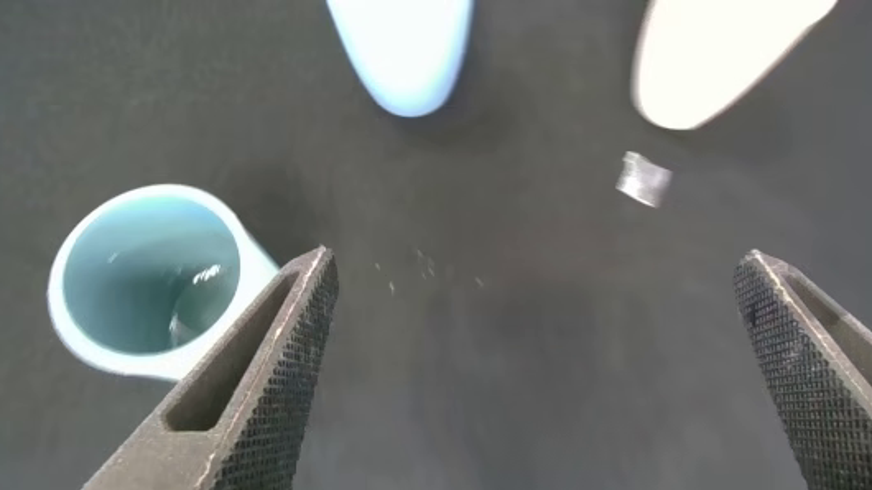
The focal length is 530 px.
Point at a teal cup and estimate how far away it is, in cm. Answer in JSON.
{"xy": [135, 281], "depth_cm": 23.9}
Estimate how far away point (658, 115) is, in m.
0.329
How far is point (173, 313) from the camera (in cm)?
28.3
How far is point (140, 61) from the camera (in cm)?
34.0
